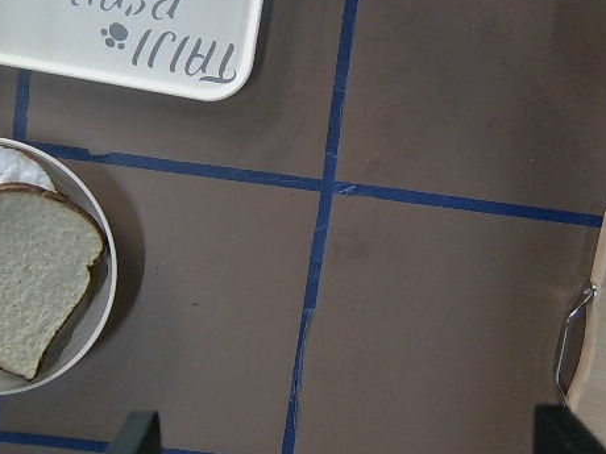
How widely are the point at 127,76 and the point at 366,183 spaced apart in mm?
205

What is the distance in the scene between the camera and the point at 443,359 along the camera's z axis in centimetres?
51.4

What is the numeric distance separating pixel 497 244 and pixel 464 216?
0.04 meters

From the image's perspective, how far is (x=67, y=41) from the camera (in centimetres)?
46.3

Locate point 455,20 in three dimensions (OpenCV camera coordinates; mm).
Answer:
(119, -162, 475)

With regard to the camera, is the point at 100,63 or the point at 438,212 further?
the point at 438,212

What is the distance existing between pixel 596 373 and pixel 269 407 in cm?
26.7

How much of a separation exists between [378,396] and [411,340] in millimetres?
55

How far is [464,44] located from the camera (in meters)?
0.48

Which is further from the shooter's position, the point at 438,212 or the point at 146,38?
the point at 438,212

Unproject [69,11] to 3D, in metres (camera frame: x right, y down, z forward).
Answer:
(-0.178, -0.165, 0.459)

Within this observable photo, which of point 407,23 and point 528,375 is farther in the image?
point 528,375

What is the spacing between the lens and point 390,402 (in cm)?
51.7

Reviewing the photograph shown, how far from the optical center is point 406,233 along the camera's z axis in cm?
49.7

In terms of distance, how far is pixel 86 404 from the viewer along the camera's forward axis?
507 millimetres

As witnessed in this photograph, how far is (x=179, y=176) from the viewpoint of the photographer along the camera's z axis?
48.3 centimetres

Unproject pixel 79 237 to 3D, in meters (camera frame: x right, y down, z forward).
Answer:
(-0.167, 0.008, 0.458)

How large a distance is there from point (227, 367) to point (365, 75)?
26.1 cm

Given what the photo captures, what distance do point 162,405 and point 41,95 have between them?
26.7 cm

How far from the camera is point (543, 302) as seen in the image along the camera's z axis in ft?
1.67

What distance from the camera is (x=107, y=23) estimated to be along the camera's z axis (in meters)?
0.46
